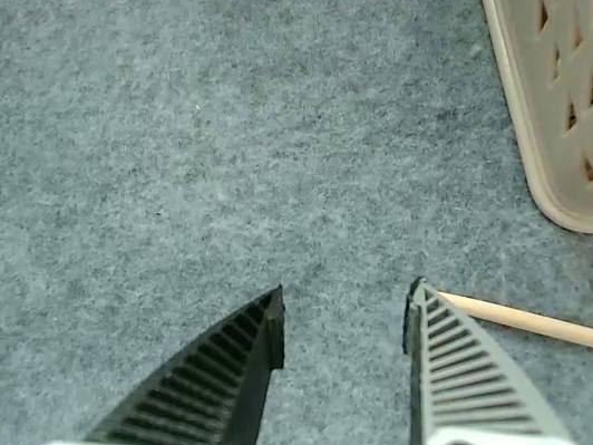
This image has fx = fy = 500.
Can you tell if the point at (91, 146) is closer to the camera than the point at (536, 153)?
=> Nope
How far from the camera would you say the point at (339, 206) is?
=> 17.8 centimeters
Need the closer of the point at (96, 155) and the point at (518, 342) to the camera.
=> The point at (518, 342)
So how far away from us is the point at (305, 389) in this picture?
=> 16.7 centimeters
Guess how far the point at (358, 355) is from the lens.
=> 16.7 centimeters
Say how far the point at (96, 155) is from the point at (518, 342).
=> 16.5 centimeters
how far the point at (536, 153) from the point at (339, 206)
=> 6.8 centimeters
